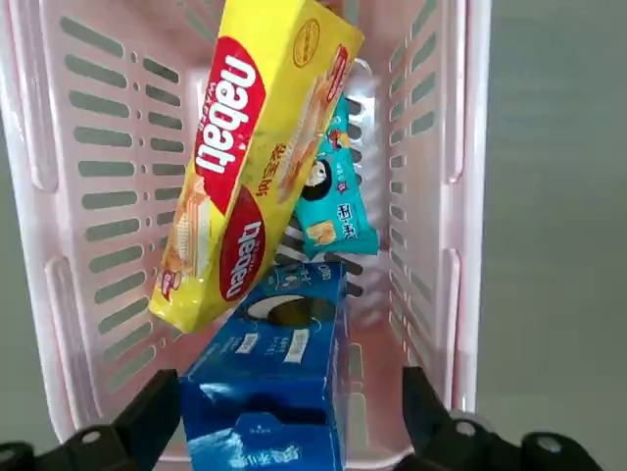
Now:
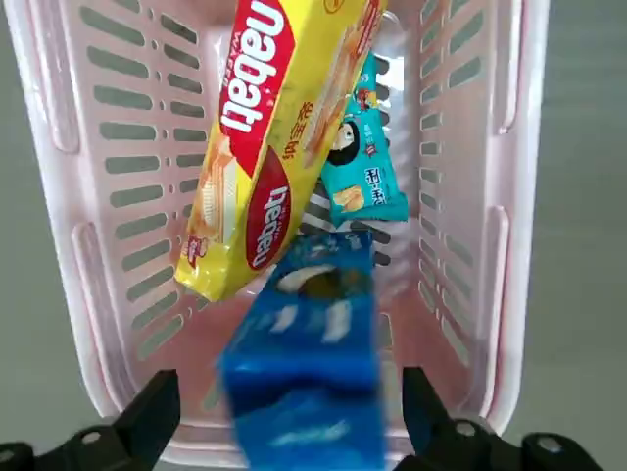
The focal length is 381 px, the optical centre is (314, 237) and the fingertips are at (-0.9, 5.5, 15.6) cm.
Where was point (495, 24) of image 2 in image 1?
[444, 86]
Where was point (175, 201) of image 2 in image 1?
[152, 234]
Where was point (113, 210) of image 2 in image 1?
[88, 245]
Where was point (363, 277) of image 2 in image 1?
[331, 305]
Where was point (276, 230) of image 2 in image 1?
[250, 262]
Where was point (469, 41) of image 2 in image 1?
[426, 96]
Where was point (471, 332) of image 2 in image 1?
[431, 366]
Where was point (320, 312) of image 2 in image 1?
[285, 336]
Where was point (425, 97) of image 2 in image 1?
[393, 139]
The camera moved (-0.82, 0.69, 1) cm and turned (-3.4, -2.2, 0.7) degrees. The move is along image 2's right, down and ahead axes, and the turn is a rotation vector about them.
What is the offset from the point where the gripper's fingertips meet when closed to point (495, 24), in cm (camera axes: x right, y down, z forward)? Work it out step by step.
In image 1: (444, 86)
Lens distortion: small
Corrected for the turn = (444, 86) rotated by (3.4, 2.2, -0.7) degrees = (462, 55)
Disparity in x = 462 − 495 = -33 px
Pixels from centre = 462 − 314 = 148 px
Depth = (focal length × move right − pixels from centre × move ahead) ÷ disparity = (381 × (-0.82) − 148 × 1) ÷ (-33) = (-312.42 − 148) ÷ (-33) = -460.42 ÷ (-33) = 14.0 cm
Right of the camera ≈ 6.7 cm
Down from the camera ≈ -8.0 cm
Offset = (right, down, depth) − fingertips = (6.7, -8.0, 14.0) − (-0.9, 5.5, 15.6) = (7.6, -13.5, -1.6) cm
Between the fingers? no
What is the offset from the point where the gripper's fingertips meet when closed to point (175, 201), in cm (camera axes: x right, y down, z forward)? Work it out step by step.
In image 1: (152, 234)
Lens distortion: small
Corrected for the turn = (152, 234) rotated by (3.4, 2.2, -0.7) degrees = (169, 213)
Disparity in y = 213 − 201 = 12 px
Pixels from centre = 213 − 237 = -24 px
Depth = (focal length × move down − pixels from centre × move ahead) ÷ disparity = (381 × 0.69 − (-24) × 1) ÷ 12 = (262.89 − (-24)) ÷ 12 = 286.89 ÷ 12 = 23.9 cm
Right of the camera = (x − centre x) × depth ÷ focal length = (175 − 314) × 23.9 ÷ 381 = -8.7 cm
Down from the camera = (y − centre y) × depth ÷ focal length = (201 − 237) × 23.9 ÷ 381 = -2.3 cm
Offset = (right, down, depth) − fingertips = (-8.7, -2.3, 23.9) − (-0.9, 5.5, 15.6) = (-7.8, -7.8, 8.3) cm
Between the fingers? no
